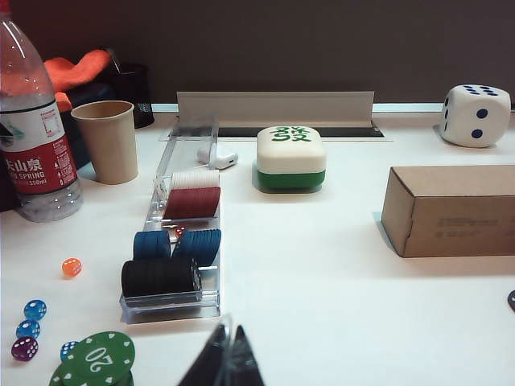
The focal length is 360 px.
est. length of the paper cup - 0.108m
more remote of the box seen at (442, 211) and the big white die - the big white die
